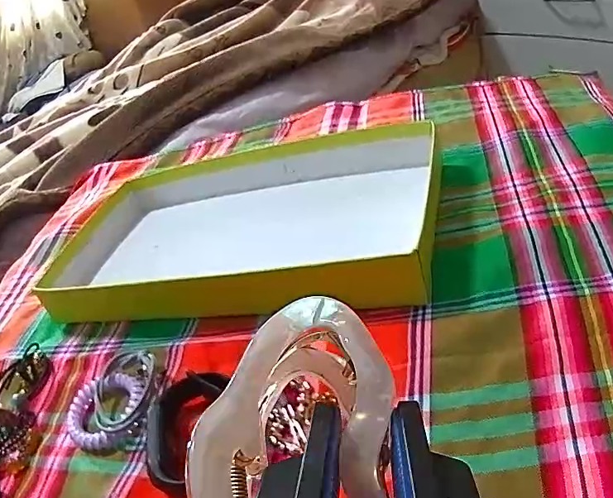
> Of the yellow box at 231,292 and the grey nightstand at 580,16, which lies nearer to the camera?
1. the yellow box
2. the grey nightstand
1. the yellow box
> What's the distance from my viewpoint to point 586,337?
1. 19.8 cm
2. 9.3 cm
1. 19.8 cm
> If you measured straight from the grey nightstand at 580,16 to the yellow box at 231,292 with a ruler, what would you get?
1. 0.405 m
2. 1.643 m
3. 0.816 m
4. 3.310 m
3. 0.816 m
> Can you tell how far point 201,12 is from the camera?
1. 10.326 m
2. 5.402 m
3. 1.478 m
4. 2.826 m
3. 1.478 m
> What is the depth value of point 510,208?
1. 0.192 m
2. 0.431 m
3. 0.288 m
3. 0.288 m
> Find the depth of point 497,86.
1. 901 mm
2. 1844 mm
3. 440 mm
3. 440 mm
